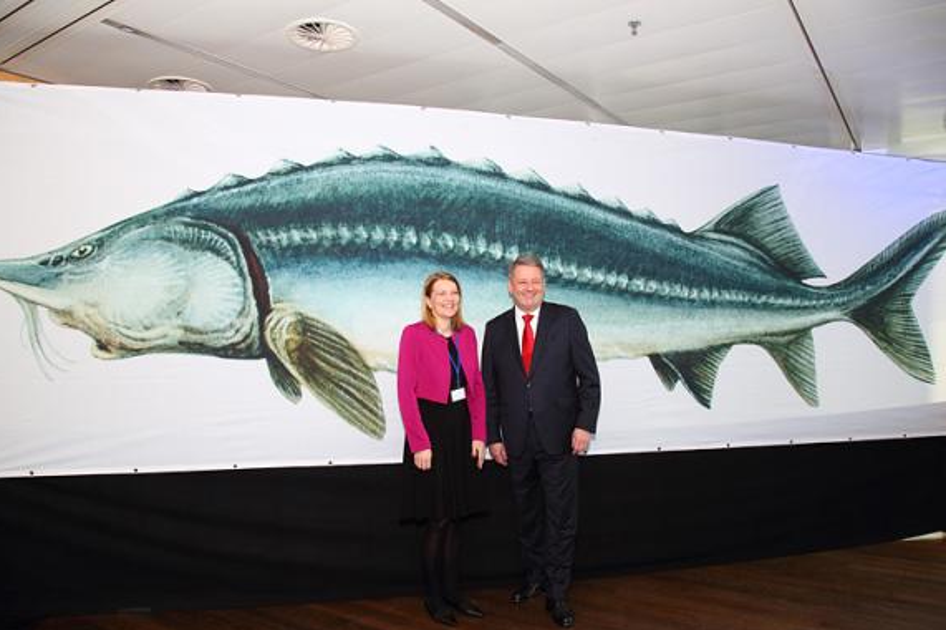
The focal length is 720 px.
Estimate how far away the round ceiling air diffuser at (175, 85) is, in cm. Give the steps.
Endpoints: (146, 84), (211, 87)
True size ≈ 35.8 cm
Size in the image = √((211 - 146)² + (87 - 84)²) = 65 px
Depth = focal length · true size / size in the image = 720 · 35.8 / 65 = 396.6 cm
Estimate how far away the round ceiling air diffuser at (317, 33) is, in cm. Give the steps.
Endpoints: (288, 34), (355, 34)
True size ≈ 31.3 cm
Size in the image = 355 - 288 = 67 px
Depth = focal length · true size / size in the image = 720 · 31.3 / 67 = 336.4 cm
